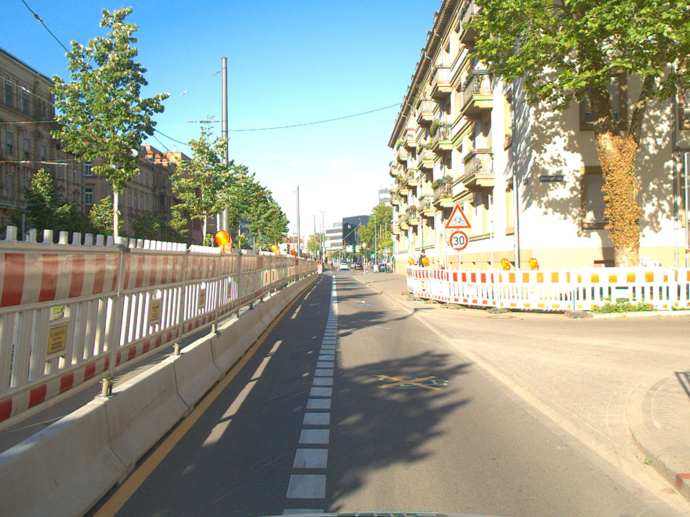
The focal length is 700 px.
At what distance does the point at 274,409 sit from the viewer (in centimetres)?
725

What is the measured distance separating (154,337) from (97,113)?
9.85m

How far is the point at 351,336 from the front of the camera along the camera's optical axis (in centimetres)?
1403

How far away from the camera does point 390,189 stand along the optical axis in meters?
78.7

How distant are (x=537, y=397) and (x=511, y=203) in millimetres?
19931

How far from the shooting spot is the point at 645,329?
13.5 m

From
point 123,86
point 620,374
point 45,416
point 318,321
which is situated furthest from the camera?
point 318,321

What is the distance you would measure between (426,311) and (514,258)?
26.1ft

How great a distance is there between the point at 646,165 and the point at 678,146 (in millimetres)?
1233

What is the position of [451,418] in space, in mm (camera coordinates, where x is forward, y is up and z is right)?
(6830, -1505, 1045)

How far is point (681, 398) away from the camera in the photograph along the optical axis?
7.39 metres

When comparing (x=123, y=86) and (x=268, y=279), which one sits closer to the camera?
(x=123, y=86)

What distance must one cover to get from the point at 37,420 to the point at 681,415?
5742mm

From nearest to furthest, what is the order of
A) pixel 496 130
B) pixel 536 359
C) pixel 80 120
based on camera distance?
pixel 536 359, pixel 80 120, pixel 496 130

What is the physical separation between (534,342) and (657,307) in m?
5.55

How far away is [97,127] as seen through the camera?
14.6m

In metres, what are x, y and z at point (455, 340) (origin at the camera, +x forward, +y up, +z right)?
(13.33, -1.49, 2.12)

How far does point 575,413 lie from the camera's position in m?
6.93

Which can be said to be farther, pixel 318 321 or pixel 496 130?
pixel 496 130

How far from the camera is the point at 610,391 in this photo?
25.8 ft

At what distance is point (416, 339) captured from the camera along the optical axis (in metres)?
13.8

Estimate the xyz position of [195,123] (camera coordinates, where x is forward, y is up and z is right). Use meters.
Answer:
(29.97, 5.51, -6.44)
